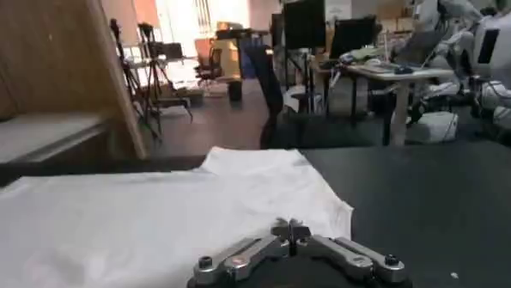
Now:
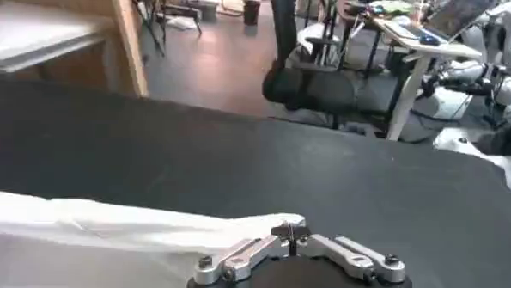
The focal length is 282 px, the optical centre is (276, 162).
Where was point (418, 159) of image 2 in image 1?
[432, 154]
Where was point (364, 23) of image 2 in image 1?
[340, 72]
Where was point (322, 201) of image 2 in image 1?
[353, 204]
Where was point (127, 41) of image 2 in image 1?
[129, 126]
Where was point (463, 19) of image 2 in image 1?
[425, 50]
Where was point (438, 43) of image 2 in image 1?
[411, 71]
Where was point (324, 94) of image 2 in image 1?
[320, 140]
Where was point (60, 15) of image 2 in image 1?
[67, 116]
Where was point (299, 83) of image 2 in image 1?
[295, 134]
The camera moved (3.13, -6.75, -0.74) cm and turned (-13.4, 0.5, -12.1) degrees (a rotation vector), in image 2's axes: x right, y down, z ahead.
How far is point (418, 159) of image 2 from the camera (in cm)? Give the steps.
Match in image 1: (432, 154)
Lens distortion: small
With the camera's turn undone = (432, 154) rotated by (13.4, -0.5, 12.1) degrees = (437, 121)
Disparity in y = 121 - 159 = -38 px
Pixels from centre = 121 - 162 = -41 px
Depth = (focal length * move down - pixels from centre * move ahead) / disparity = (282 * (-6.75) - (-41) * (-0.74)) / (-38) = (-1903.5 - 30.34) / (-38) = -1933.84 / (-38) = 50.9 cm
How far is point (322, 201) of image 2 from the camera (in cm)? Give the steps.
Match in image 1: (353, 204)
Lens distortion: small
With the camera's turn undone = (353, 204) rotated by (13.4, -0.5, 12.1) degrees = (346, 153)
Disparity in y = 153 - 201 = -48 px
Pixels from centre = 153 - 162 = -9 px
Depth = (focal length * move down - pixels from centre * move ahead) / disparity = (282 * (-6.75) - (-9) * (-0.74)) / (-48) = (-1903.5 - 6.66) / (-48) = -1910.16 / (-48) = 39.8 cm
